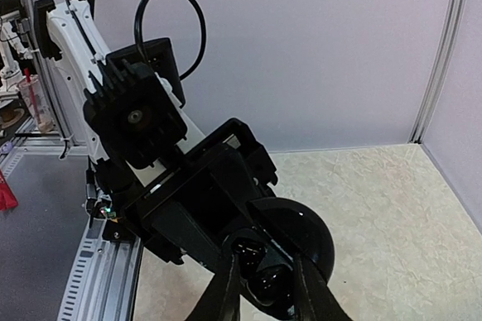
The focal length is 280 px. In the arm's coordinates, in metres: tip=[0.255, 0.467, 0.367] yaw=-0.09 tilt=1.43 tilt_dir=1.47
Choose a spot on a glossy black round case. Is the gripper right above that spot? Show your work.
Glossy black round case: pixel (307, 235)
Going straight down, the gripper lands: below the image
Error right in the image ≈ 0.015 m
Error up in the image ≈ 0.008 m
Image right, in the arm's axes = (cos(yaw), sin(yaw)) = (cos(-0.09), sin(-0.09)) = (0.996, -0.090)
Image up, in the arm's axes = (-sin(yaw), cos(yaw)) = (0.090, 0.996)
Move = error right × image right + error up × image up = 0.015 × (0.996, -0.090) + 0.008 × (0.090, 0.996) = (0.016, 0.007) m
Target = tip + move = (0.255, 0.467) + (0.016, 0.007) = (0.271, 0.474) m
Length of the move = √(0.016² + 0.007²) = 0.017 m
Lined up (within 0.02 m)? 0.017 < 0.02, so yes
